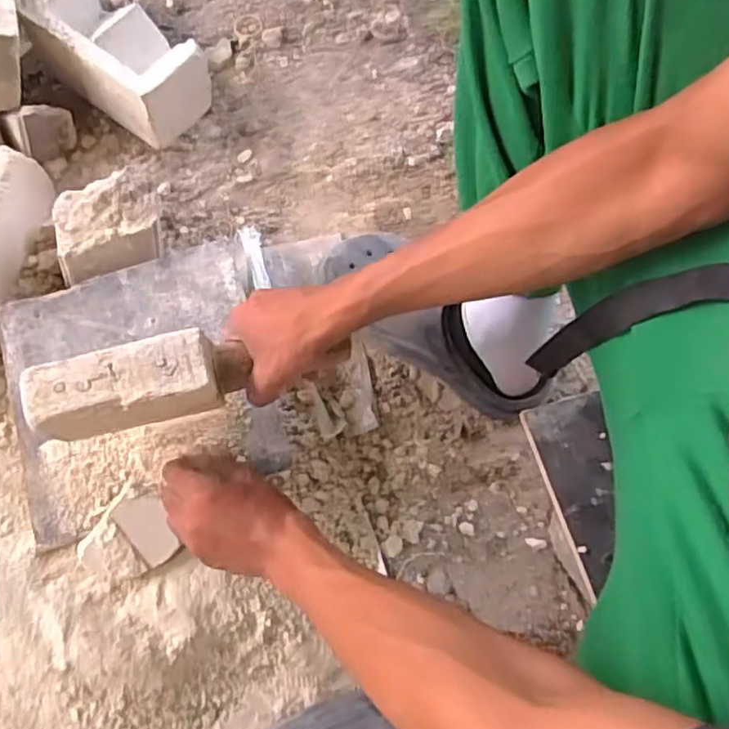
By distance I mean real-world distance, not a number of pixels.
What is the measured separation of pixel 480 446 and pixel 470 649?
14.59 inches

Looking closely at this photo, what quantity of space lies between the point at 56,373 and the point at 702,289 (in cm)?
43.5

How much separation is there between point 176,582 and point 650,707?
16.77 inches

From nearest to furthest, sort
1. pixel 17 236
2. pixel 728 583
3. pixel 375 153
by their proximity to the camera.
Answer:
pixel 728 583 < pixel 17 236 < pixel 375 153

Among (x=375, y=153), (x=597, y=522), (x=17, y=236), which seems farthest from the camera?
(x=375, y=153)

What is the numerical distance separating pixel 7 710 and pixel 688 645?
0.527 meters

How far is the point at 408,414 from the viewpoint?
0.692 metres

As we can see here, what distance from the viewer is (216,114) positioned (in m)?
0.798

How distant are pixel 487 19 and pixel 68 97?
579 millimetres

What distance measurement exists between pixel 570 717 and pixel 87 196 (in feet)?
2.009

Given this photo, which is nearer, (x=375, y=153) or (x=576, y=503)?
(x=576, y=503)

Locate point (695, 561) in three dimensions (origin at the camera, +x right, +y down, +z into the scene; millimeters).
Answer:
(167, 99, 342)

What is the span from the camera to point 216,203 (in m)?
0.756

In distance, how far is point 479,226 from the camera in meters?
0.419

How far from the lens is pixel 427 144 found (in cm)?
78.1

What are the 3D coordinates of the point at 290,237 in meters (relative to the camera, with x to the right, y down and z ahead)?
(-0.087, -0.149, 0.751)

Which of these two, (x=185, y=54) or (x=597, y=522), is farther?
(x=185, y=54)

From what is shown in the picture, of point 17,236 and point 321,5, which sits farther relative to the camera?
point 321,5

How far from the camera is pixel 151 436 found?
1.987 ft

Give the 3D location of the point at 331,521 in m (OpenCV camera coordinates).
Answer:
(-0.033, 0.152, 0.638)

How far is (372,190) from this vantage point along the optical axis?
30.11 inches

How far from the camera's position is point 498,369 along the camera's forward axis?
0.632 meters

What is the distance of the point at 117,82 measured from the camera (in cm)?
69.3
